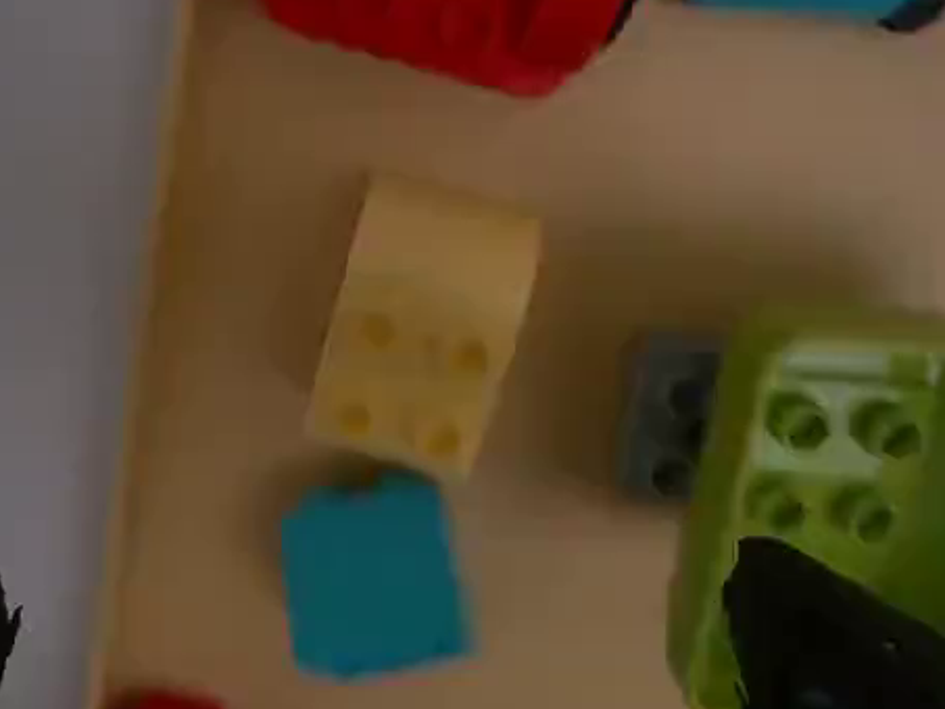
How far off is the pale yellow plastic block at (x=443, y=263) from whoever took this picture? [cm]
around 14.3 centimetres
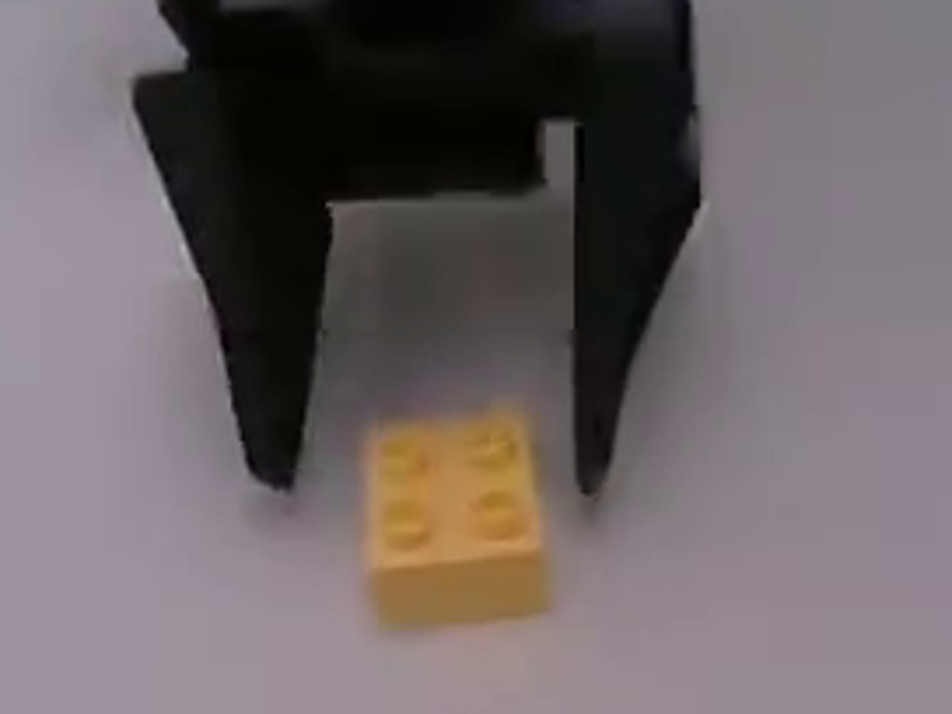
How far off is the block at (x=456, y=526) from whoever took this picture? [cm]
around 24.8 centimetres
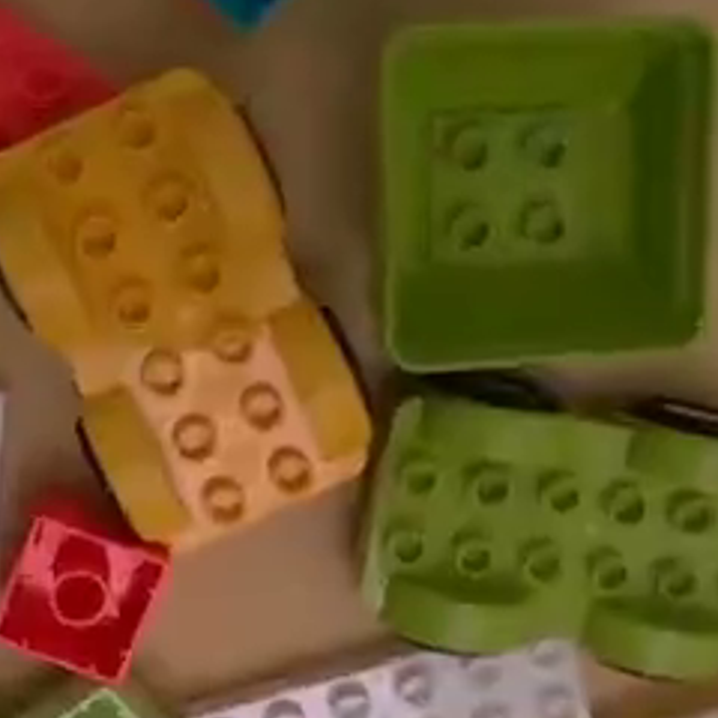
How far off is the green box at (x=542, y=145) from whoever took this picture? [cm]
around 24.4 centimetres
